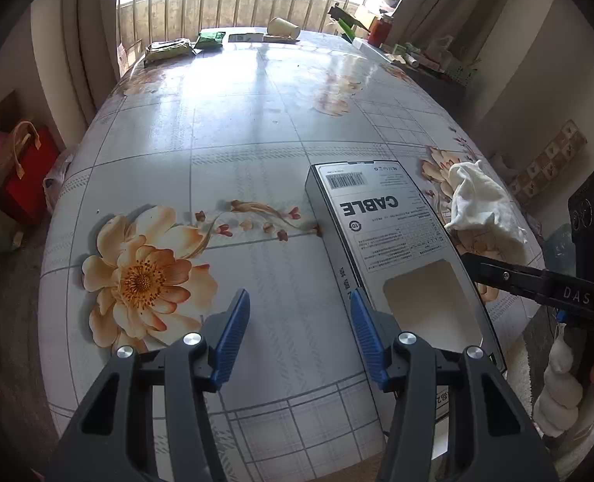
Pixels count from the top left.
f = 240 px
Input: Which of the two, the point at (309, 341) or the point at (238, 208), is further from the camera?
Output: the point at (238, 208)
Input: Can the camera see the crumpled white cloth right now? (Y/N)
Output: Y
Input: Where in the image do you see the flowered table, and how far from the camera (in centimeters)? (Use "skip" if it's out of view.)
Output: (261, 143), 20 cm
